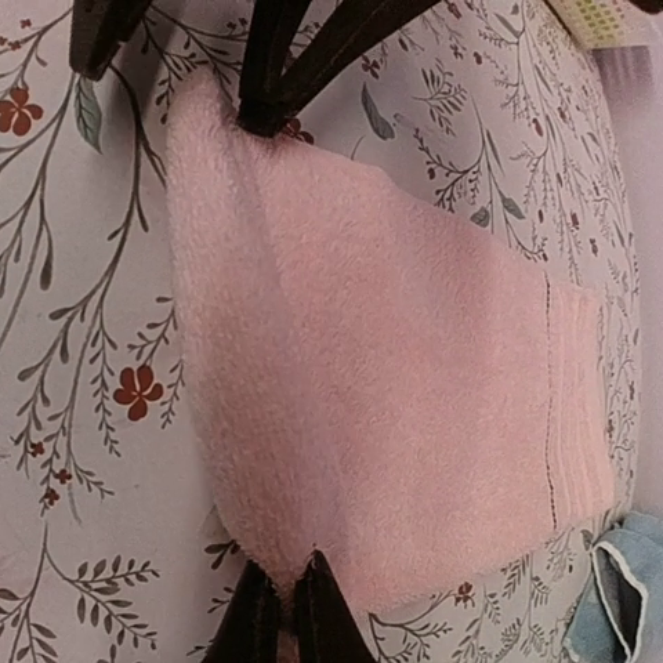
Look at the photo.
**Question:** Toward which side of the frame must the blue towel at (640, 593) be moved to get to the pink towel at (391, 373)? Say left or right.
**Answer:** left

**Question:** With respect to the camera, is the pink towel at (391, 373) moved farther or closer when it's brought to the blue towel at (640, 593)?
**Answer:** farther

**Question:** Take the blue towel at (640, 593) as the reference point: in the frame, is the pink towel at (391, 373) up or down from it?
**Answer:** up

